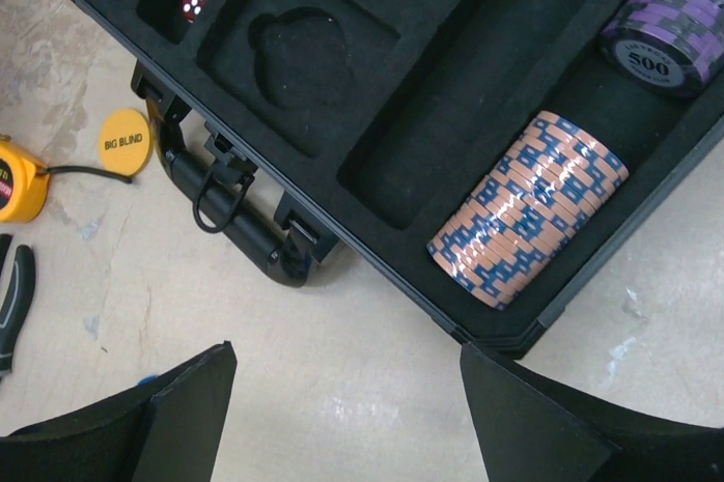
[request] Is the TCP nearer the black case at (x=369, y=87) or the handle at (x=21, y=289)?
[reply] The black case.
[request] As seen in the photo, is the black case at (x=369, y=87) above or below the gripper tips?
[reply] Above.
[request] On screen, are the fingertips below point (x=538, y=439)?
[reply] No.
